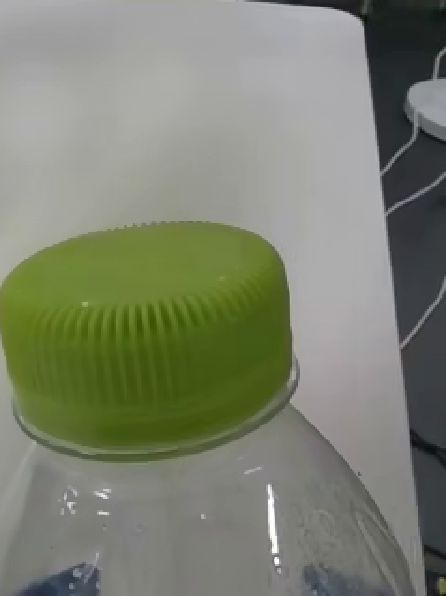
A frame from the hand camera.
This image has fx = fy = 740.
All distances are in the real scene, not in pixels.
The estimated distance from point (220, 173) to point (388, 19) is 117 inches.
Seen from the camera, point (388, 19) lies at a depth of 127 inches.
As the crow flies, point (445, 81) to point (4, 443) is 100 inches.
The offset in depth of point (428, 458) relative to point (383, 285) is 34 inches.
Seen from the camera, point (220, 173) lies at a depth of 22 inches.
The distance between the lens and point (167, 173) is 22 inches.
